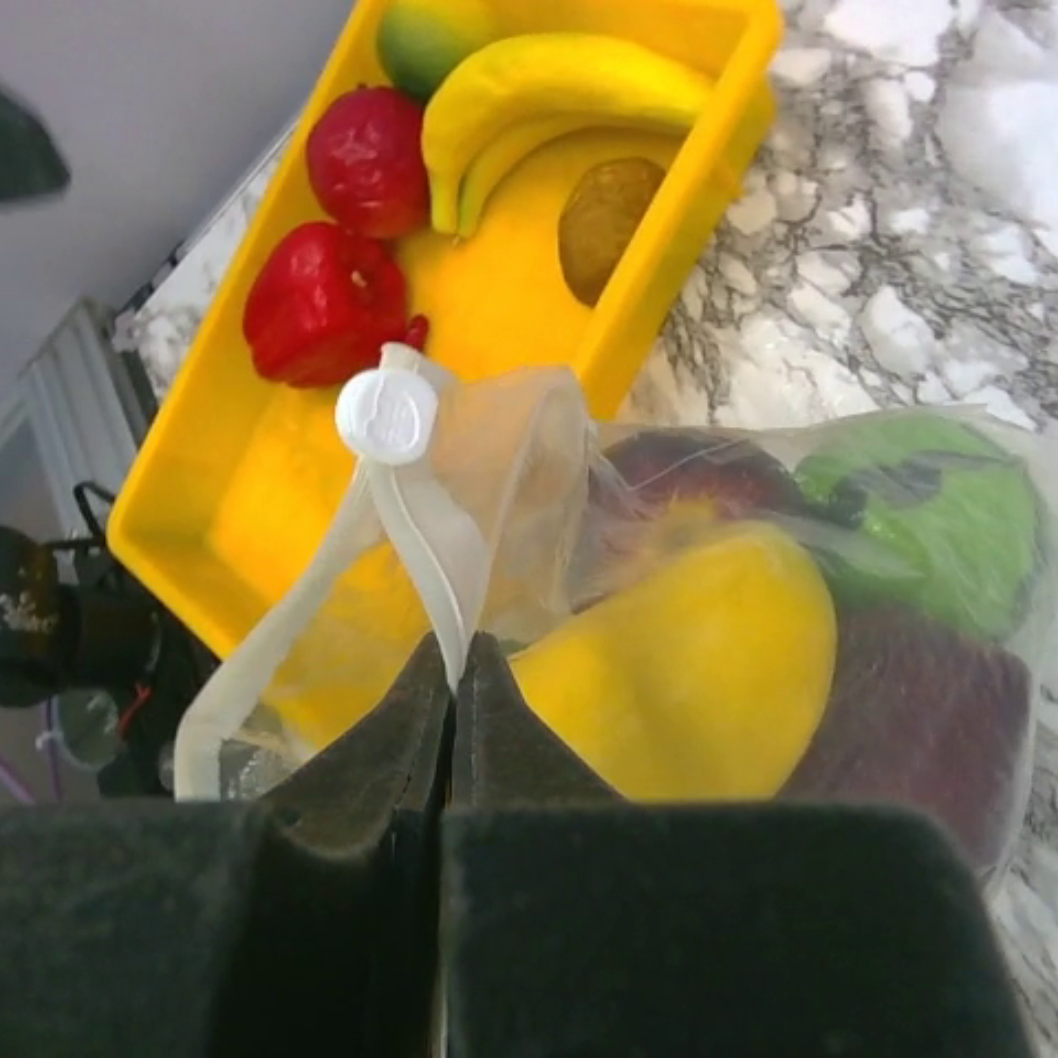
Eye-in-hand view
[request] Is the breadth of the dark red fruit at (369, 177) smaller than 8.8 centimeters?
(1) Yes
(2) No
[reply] 1
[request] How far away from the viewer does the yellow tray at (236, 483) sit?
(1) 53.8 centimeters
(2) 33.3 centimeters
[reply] 1
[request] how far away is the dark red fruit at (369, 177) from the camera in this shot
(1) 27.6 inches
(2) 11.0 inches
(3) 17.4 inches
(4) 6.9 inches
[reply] 3
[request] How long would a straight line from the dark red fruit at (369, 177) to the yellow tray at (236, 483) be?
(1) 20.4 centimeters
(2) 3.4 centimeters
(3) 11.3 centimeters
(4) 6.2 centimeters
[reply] 1
